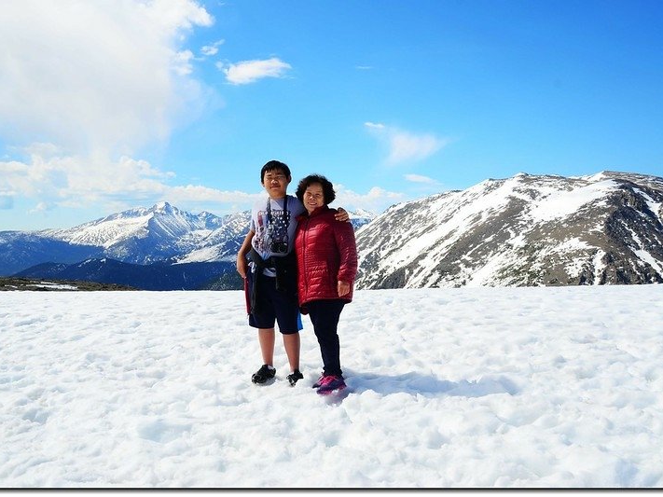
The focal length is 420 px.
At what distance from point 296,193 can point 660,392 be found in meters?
6.04

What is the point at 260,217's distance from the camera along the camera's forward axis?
662cm

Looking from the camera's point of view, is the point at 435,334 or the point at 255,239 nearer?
the point at 255,239

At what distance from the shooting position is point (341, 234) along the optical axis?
6.11 meters

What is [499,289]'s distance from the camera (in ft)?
53.2

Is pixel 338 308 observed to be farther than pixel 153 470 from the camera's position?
Yes

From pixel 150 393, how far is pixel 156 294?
12.7 meters

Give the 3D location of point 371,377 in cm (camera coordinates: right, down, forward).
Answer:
(68, 219, 712)

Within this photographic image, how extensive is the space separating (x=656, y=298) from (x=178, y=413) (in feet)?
42.0

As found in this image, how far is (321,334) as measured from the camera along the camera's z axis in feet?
20.8

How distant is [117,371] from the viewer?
7875 millimetres

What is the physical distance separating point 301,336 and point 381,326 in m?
1.97

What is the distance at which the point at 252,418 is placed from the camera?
19.2 ft

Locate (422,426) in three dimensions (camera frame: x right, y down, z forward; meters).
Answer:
(1.18, 2.29, 5.38)

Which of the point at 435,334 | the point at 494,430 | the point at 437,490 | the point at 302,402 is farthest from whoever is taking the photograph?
the point at 435,334

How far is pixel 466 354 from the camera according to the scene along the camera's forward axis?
25.5 feet

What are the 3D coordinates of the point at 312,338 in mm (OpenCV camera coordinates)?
(-407, 1989, 9221)

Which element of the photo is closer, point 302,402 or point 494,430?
point 494,430

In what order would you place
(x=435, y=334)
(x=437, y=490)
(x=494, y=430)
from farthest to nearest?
(x=435, y=334)
(x=494, y=430)
(x=437, y=490)

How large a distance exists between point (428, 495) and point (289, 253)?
148 inches

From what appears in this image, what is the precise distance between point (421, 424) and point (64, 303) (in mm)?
14708

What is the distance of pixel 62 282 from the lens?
219 ft

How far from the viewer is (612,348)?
24.9ft
